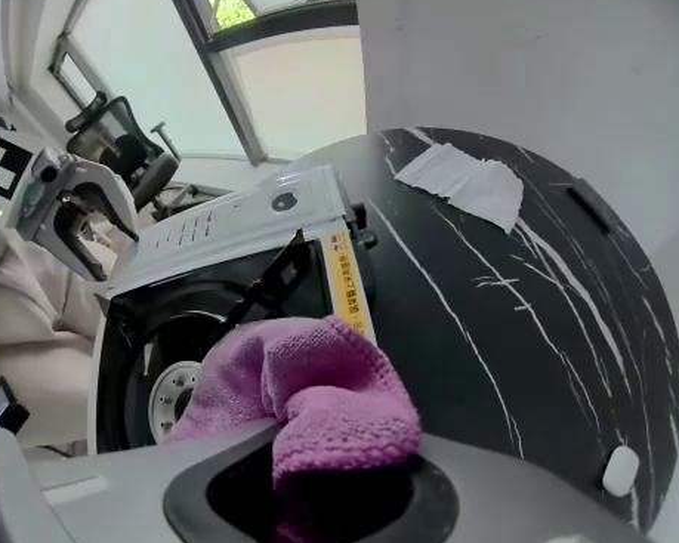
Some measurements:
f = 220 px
Q1. From where this photo was taken, how far away is the white tissue at (468,178)?
A1. approx. 29.3 cm

Q2. Is the surface at (346,250) less than 30 cm out from the lens?
A2. yes

Q3. What is the true 3D distance from the stove at (216,222) to the white tissue at (468,178)?
A3. approx. 32.0 cm

Q4. How far does the surface at (321,199) sit from the surface at (447,409)?
A4. approx. 20.7 cm

Q5. Say how far the surface at (228,250) is from the surface at (339,187).
A5. approx. 10.6 cm

Q6. Guess how far the surface at (343,172) is from the lens.
A6. approx. 33.0 cm

Q7. I want to know how far the surface at (339,187) is from the camera.
A7. approx. 19.0 cm

